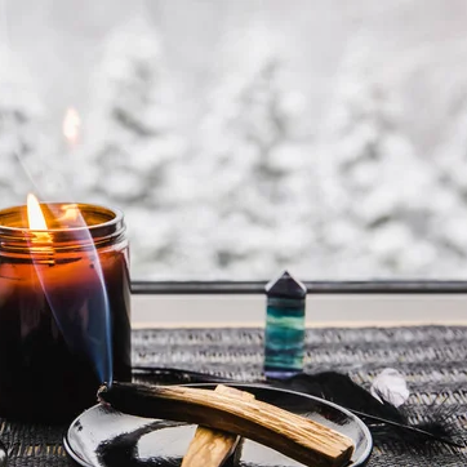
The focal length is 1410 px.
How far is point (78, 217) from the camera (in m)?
0.687
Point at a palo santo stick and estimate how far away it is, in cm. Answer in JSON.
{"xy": [235, 421], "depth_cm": 59.6}
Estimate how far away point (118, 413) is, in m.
0.638
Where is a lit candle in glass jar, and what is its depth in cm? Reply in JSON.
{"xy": [52, 308], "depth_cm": 65.1}
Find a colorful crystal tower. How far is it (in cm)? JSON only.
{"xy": [284, 327], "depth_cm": 72.7}
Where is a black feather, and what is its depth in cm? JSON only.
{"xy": [321, 390], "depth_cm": 70.1}
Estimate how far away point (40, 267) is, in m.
0.651
